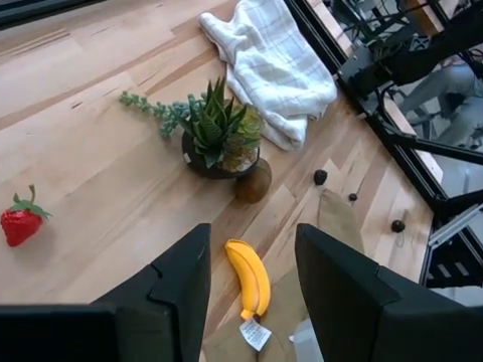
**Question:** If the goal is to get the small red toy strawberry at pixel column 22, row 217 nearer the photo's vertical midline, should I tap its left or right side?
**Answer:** Left

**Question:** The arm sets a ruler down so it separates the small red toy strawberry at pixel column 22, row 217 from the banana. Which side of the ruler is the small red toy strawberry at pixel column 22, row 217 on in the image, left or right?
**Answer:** Left

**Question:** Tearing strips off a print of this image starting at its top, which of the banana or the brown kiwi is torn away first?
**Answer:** The brown kiwi

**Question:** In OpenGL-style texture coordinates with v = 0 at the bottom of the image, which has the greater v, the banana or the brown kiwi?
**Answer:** The brown kiwi

